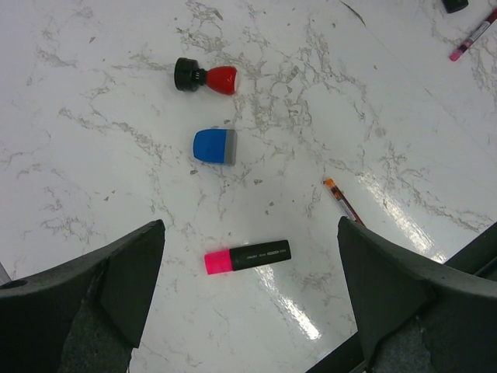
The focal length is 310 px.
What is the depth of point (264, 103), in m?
0.400
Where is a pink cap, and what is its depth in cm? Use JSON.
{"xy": [218, 262], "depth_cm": 37.1}
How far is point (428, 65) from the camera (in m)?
0.382
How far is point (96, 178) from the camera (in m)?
0.414
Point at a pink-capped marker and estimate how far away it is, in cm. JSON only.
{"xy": [464, 48], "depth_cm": 37.3}
